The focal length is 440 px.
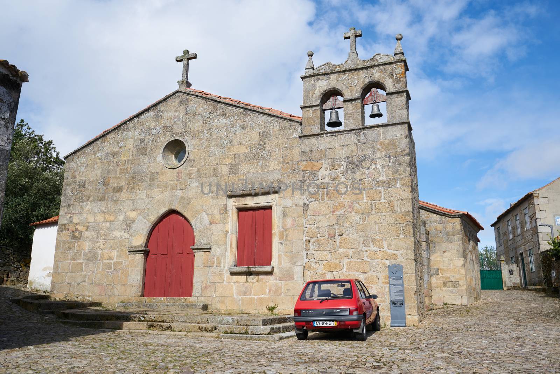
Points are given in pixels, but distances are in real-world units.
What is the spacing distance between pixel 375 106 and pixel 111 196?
324 inches

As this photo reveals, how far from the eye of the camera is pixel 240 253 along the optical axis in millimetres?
11547

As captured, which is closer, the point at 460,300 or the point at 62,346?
the point at 62,346

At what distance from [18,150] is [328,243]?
21914 millimetres

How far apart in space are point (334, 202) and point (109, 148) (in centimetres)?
752

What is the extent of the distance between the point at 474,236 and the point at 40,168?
2276cm

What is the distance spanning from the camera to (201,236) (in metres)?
11.9

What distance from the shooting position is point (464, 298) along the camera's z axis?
14062 millimetres

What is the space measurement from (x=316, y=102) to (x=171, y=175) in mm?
4699

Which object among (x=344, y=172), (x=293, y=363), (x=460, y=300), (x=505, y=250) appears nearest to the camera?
(x=293, y=363)

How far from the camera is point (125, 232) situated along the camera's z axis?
508 inches

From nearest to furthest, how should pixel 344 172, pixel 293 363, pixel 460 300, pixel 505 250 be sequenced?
pixel 293 363 < pixel 344 172 < pixel 460 300 < pixel 505 250

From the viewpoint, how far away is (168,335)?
27.6ft

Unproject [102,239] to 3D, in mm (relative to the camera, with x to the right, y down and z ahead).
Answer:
(-5315, 1582, 13086)

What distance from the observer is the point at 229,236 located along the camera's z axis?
11609mm

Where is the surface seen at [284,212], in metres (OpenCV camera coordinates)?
(0.10, 0.67, 11.28)

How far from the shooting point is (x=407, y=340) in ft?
25.4

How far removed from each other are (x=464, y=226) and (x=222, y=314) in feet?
30.4

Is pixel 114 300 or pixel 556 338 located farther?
pixel 114 300

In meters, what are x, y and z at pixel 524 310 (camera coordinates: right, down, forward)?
(7.26, 3.66, 12.99)

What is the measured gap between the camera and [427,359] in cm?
603

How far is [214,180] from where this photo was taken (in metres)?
12.2
